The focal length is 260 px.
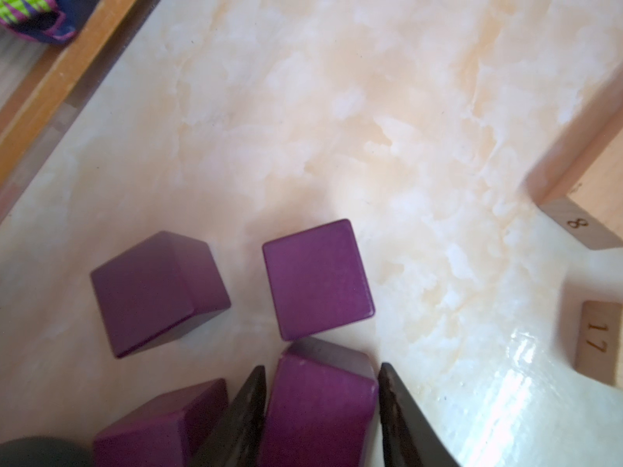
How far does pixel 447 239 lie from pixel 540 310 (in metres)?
0.040

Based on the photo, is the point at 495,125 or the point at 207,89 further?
the point at 207,89

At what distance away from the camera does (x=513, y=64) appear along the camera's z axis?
113 mm

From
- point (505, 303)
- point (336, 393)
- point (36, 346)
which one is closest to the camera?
point (336, 393)

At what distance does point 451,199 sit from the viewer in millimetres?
107

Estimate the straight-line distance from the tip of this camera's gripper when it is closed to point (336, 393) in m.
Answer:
0.027

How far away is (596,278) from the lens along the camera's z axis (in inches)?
3.75

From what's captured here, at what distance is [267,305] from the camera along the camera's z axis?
109 mm

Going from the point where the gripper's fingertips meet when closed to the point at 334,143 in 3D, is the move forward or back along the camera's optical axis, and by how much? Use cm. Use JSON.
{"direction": "forward", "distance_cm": 2.1}

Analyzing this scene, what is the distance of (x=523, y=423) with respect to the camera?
91 millimetres

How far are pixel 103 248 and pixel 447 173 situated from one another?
156 millimetres

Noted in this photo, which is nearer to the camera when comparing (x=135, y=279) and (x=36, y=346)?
(x=135, y=279)

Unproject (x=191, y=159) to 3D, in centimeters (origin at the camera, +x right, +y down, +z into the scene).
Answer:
(-5.6, -3.3, 12.4)

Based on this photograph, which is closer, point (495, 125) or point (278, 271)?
point (278, 271)

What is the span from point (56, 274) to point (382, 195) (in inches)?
5.94

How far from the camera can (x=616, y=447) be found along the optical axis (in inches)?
3.41

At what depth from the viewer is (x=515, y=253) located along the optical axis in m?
0.100

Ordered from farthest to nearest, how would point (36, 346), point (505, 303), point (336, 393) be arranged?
point (36, 346)
point (505, 303)
point (336, 393)

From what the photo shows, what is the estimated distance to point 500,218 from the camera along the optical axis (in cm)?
10.3

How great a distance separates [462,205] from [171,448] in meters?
0.127

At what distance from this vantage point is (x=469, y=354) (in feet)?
0.318

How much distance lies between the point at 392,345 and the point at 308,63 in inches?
4.90

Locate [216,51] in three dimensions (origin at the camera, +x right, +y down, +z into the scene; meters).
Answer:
(-0.048, -0.087, 0.132)

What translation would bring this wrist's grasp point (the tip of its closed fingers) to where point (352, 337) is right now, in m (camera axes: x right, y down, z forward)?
(0.013, -0.010, 0.007)

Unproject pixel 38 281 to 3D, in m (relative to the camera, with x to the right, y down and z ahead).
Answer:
(-0.124, 0.021, 0.124)

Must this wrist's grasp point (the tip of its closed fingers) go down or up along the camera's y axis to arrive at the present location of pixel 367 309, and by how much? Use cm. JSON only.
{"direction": "up", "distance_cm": 2.7}

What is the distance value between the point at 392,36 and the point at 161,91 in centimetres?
11.6
